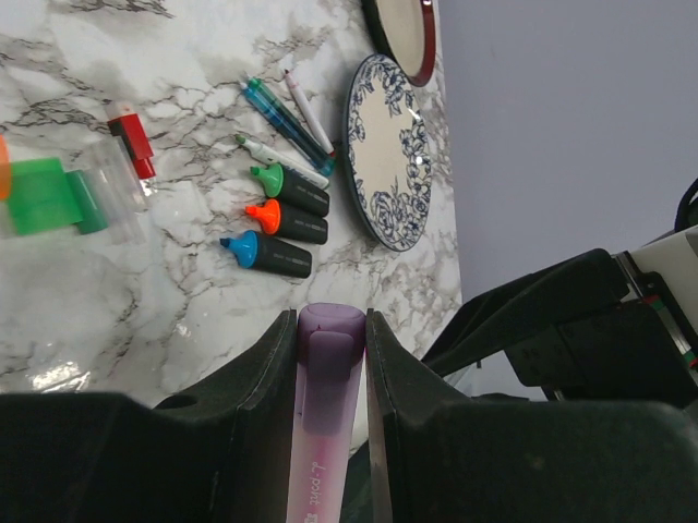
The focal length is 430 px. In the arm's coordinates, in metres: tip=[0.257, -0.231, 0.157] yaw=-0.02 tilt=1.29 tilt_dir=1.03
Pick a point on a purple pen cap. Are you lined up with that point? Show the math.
Purple pen cap: pixel (331, 329)
Where the gripper would land if it went straight down: (104, 318)
Offset right in the picture ≈ -0.011 m (measured in the arm's xy plane; from this camera angle, the point appears right of the landing spot)
Offset up in the picture ≈ -0.002 m
Picture right, in the arm's axes = (cos(yaw), sin(yaw)) = (cos(-0.02), sin(-0.02)) = (1.000, -0.020)
Picture up, in the arm's axes = (-sin(yaw), cos(yaw)) = (0.020, 1.000)
Move = offset right * picture right + offset up * picture up = -0.011 * (1.000, -0.020) + (-0.002) * (0.020, 1.000) = (-0.011, -0.002) m
Target = tip + move = (0.257, -0.231) + (-0.011, -0.002) = (0.246, -0.233) m
Distance to move = sqrt((-0.011)^2 + (-0.002)^2) = 0.011 m
Lined up (within 0.02 m)? 0.011 < 0.02, so yes
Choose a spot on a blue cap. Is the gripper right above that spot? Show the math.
Blue cap: pixel (243, 247)
Where the gripper would land if it went straight down: (104, 318)
Offset right in the picture ≈ 0.083 m
Offset up in the picture ≈ 0.047 m
Picture right, in the arm's axes = (cos(yaw), sin(yaw)) = (cos(-0.02), sin(-0.02)) = (1.000, -0.020)
Picture up, in the arm's axes = (-sin(yaw), cos(yaw)) = (0.020, 1.000)
Move = offset right * picture right + offset up * picture up = 0.083 * (1.000, -0.020) + 0.047 * (0.020, 1.000) = (0.084, 0.045) m
Target = tip + move = (0.257, -0.231) + (0.084, 0.045) = (0.341, -0.186) m
Distance to move = sqrt(0.084^2 + 0.045^2) = 0.095 m
Lined up (within 0.02 m)? 0.095 >= 0.02, so no
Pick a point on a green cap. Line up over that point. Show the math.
Green cap: pixel (269, 177)
Where the gripper would land if it went straight down: (104, 318)
Offset right in the picture ≈ 0.107 m
Offset up in the picture ≈ 0.102 m
Picture right, in the arm's axes = (cos(yaw), sin(yaw)) = (cos(-0.02), sin(-0.02)) = (1.000, -0.020)
Picture up, in the arm's axes = (-sin(yaw), cos(yaw)) = (0.020, 1.000)
Move = offset right * picture right + offset up * picture up = 0.107 * (1.000, -0.020) + 0.102 * (0.020, 1.000) = (0.109, 0.100) m
Target = tip + move = (0.257, -0.231) + (0.109, 0.100) = (0.366, -0.131) m
Distance to move = sqrt(0.109^2 + 0.100^2) = 0.148 m
Already lined up (within 0.02 m)? 0.148 >= 0.02, so no
